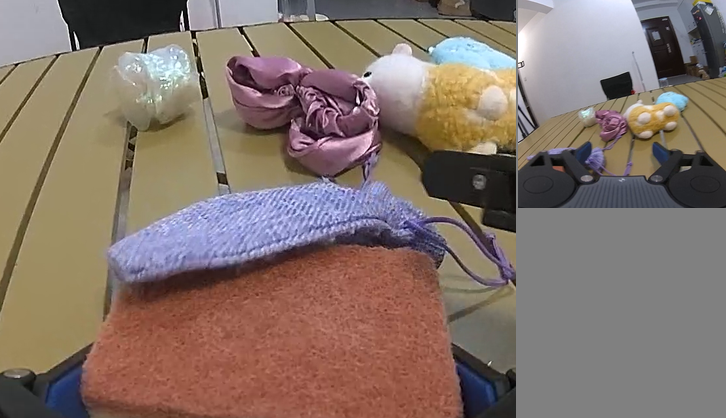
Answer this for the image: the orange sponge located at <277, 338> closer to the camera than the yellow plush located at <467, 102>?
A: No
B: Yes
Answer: B
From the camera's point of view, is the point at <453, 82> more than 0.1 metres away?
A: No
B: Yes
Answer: B
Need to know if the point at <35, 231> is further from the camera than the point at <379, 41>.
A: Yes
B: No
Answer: B
